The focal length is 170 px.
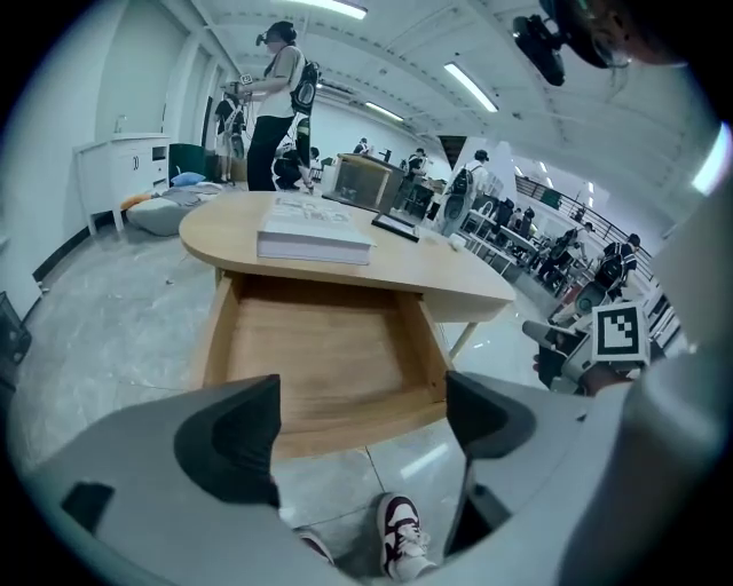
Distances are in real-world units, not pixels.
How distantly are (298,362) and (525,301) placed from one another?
3.261 m

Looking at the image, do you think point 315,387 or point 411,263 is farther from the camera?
point 411,263

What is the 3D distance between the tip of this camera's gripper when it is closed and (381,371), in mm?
179

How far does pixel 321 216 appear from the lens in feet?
0.944

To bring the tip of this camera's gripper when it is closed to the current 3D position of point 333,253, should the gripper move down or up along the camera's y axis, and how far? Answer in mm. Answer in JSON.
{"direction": "up", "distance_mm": 110}

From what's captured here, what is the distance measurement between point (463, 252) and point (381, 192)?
0.787 meters

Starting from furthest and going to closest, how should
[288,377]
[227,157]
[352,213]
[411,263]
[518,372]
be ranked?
[227,157] → [518,372] → [352,213] → [411,263] → [288,377]

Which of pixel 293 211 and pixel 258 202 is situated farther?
pixel 258 202

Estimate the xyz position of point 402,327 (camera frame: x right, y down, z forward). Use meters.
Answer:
(0.079, 0.074, 0.351)

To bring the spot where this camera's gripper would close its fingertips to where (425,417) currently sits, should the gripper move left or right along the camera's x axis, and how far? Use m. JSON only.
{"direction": "right", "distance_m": 0.061}

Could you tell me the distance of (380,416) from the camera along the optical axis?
218mm

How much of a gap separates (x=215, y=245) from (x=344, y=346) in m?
0.249

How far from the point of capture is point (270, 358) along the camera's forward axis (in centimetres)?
22.2

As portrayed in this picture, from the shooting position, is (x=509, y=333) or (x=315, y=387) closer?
(x=315, y=387)

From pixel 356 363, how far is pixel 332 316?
96 millimetres

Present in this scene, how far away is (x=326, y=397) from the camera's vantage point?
0.214 meters

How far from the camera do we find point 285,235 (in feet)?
0.657

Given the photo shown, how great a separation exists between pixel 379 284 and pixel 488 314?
1.457 feet

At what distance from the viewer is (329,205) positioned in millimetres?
375

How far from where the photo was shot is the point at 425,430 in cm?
47.8

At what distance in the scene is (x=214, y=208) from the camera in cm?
28.2

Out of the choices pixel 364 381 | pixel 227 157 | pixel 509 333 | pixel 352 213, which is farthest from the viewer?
pixel 227 157

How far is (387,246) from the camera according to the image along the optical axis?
1.259ft

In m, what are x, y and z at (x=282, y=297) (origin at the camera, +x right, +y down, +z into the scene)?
(-0.152, 0.008, 0.301)

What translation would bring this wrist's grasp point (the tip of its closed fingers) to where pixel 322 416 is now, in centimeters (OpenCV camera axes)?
(-6.3, 10.9, 8.5)

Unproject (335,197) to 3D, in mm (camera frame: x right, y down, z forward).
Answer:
(-170, -547, 912)

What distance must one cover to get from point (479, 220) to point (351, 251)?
3880mm
